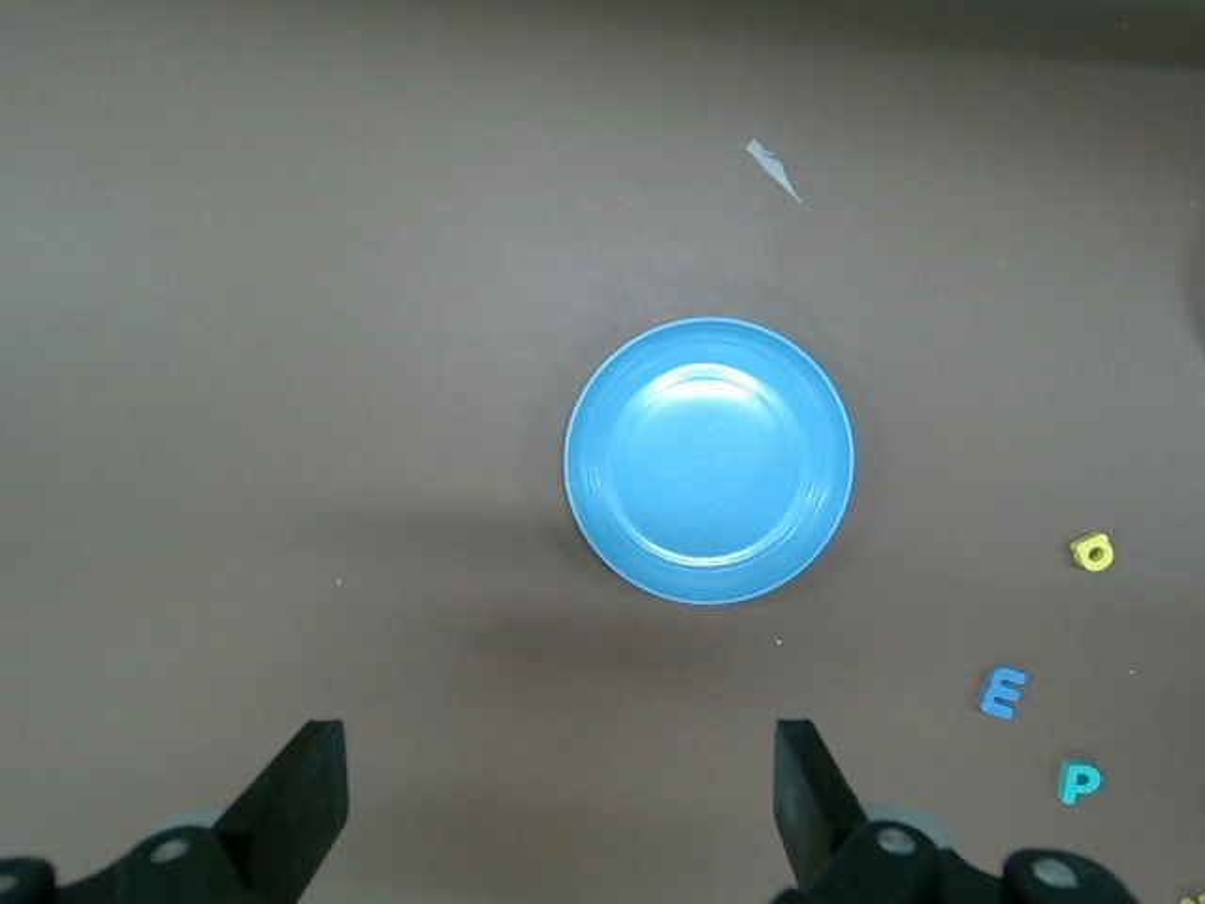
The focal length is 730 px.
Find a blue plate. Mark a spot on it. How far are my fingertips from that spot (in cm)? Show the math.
Where the fingertips would meet: pixel (562, 736), depth ≈ 16.4 cm
Blue plate: pixel (708, 441), depth ≈ 51.7 cm
Ahead = object depth − fingertip depth = 51.7 − 16.4 = 35.3 cm
Right of the fingertips ≈ 8.1 cm
Down from the fingertips ≈ -7.6 cm
Straight-line distance = √(ahead² + right² + down²) = √(35.3² + 8.1² + (-7.6)²) = 37.0 cm
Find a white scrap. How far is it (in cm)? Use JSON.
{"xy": [755, 149], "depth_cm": 50.4}
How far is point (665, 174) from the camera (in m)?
0.51
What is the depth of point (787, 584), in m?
0.53
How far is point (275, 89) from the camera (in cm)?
50.3
